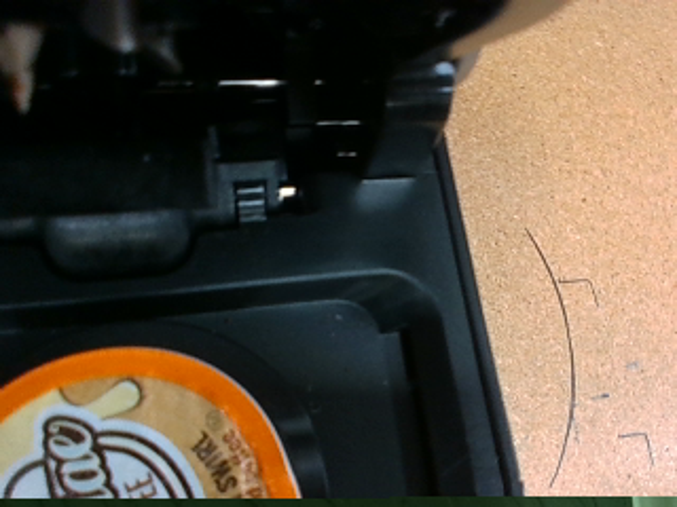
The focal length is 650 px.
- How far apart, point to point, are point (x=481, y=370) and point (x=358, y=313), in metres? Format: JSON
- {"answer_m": 0.024}
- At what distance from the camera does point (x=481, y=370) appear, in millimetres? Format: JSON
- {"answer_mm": 109}
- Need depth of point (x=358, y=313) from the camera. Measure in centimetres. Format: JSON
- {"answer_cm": 11.8}
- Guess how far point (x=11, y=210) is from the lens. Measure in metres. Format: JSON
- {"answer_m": 0.100}
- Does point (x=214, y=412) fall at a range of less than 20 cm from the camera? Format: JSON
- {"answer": true}
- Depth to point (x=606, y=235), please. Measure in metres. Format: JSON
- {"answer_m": 0.436}
